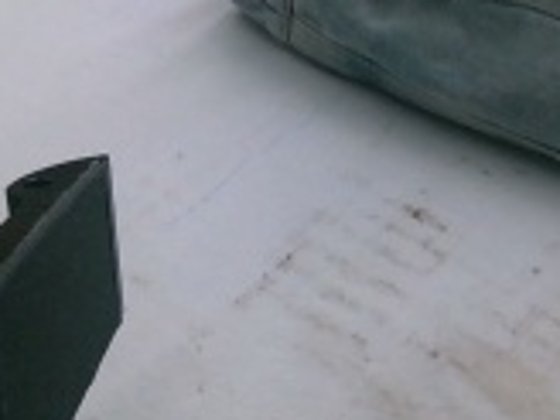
**I'm trying to figure out how much farther back the surface at (x=110, y=124) is than the surface at (x=124, y=329). Any idea? Give it in cm. Digits only.**
6.2

**Range to the surface at (x=42, y=329)? Give it in cm. Digits only.**
8.5

**depth from camera for the surface at (x=363, y=339)
Give it in cm. Digits only.**
21.8

**Let me know the depth of the surface at (x=462, y=271). Give it in cm. Digits only.**
23.6

**Can you tell if the surface at (x=397, y=339) is more than 40 centimeters away from the camera?**
no

**Please report the distance between the lens and the surface at (x=175, y=59). Give it in cm. Digits only.**
31.1

**What is the true 3D distance from the surface at (x=110, y=124) to the surface at (x=363, y=339)? Give it in cm. Digits only.**
13.0

